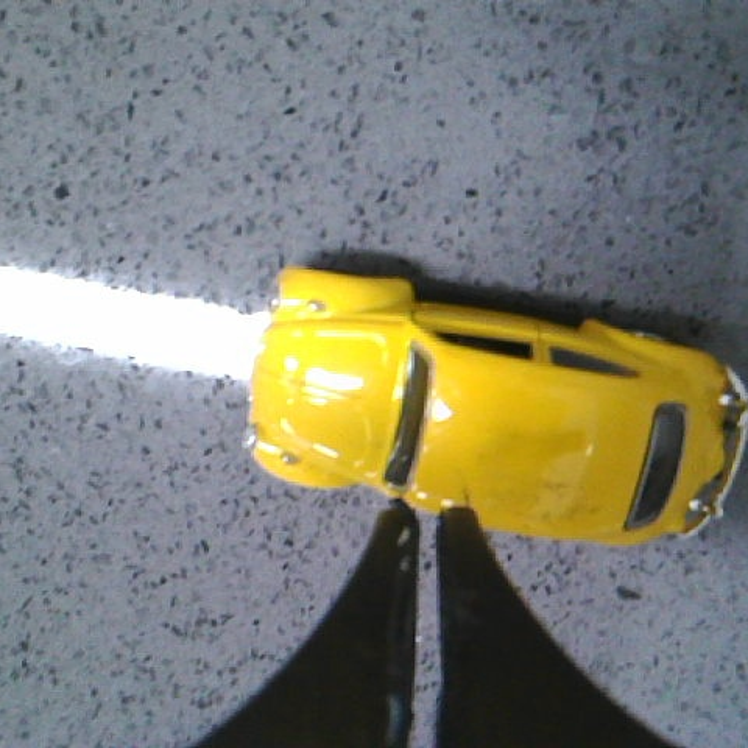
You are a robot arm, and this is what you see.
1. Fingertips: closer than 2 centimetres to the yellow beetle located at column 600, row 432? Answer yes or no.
no
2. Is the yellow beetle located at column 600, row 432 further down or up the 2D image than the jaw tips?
up
